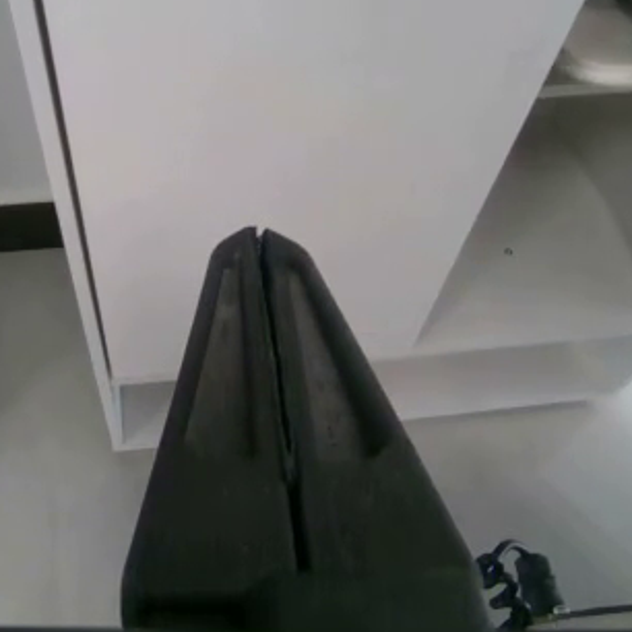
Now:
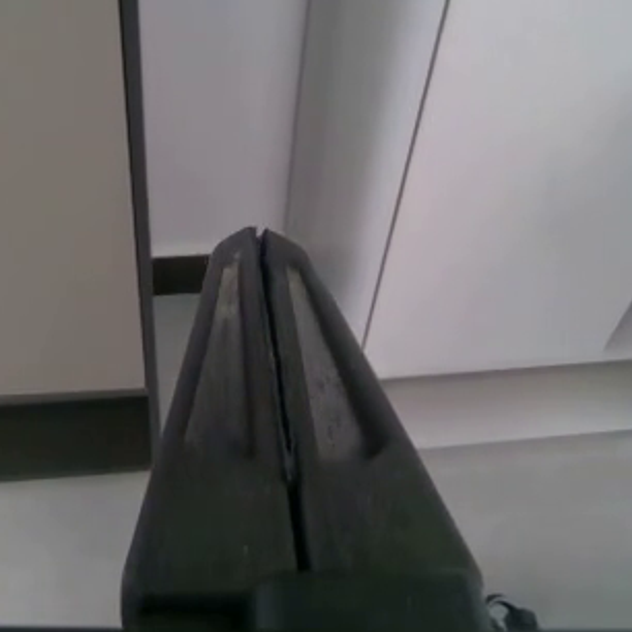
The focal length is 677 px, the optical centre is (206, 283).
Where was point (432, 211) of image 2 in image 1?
[130, 219]
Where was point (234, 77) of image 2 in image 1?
out of view
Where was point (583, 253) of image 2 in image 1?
[356, 253]
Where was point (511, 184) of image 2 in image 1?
[227, 185]
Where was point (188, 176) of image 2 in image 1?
out of view
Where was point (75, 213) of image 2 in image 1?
out of view
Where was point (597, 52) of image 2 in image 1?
[293, 18]
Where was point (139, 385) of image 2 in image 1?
out of view
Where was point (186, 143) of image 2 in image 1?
out of view
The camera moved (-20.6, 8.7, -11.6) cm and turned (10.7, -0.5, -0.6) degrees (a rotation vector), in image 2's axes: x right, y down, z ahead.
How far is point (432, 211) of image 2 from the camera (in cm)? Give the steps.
Match in image 1: (130, 219)
Lens distortion: small
With the camera's turn undone = (130, 219) rotated by (-10.7, 0.5, 0.6) degrees = (136, 345)
Shift in x = 136 - 432 = -296 px
Pixels from centre = 136 - 206 = -70 px
Depth = (focal length * move right - pixels from centre * move ahead) / shift = (677 * (-20.6) - (-70) * (-11.6)) / (-296) = (-13946.2 - 812) / (-296) = -14758.2 / (-296) = 49.9 cm
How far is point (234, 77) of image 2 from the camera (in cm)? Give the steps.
Match in image 1: out of view, so can't triangulate
Depth by eye ~ 67.8 cm
